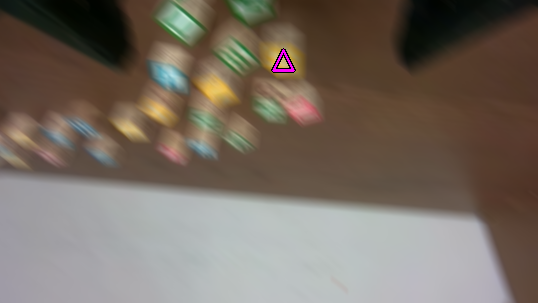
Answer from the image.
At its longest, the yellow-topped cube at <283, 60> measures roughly 4.1cm.
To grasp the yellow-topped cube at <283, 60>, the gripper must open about 2.9cm.
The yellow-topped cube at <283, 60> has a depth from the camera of 25.8cm.
